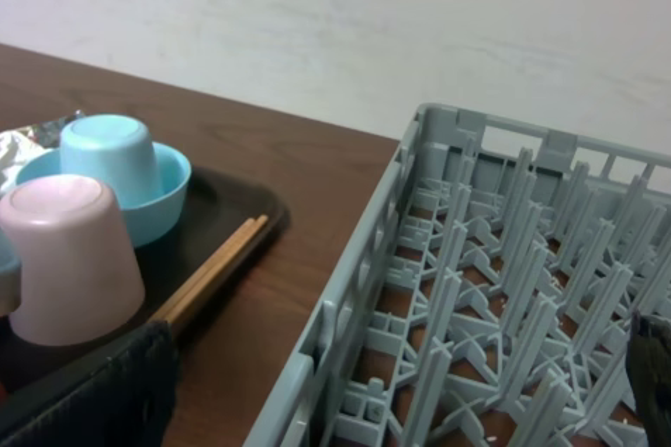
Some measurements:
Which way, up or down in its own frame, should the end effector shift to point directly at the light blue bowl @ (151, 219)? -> down
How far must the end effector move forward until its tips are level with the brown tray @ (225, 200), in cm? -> 31.5 centimetres
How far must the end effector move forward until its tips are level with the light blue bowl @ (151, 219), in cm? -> 22.7 centimetres
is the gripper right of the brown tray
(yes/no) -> yes
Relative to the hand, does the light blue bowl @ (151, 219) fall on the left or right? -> left
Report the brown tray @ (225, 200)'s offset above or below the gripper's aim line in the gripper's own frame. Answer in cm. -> down by 11.4 centimetres
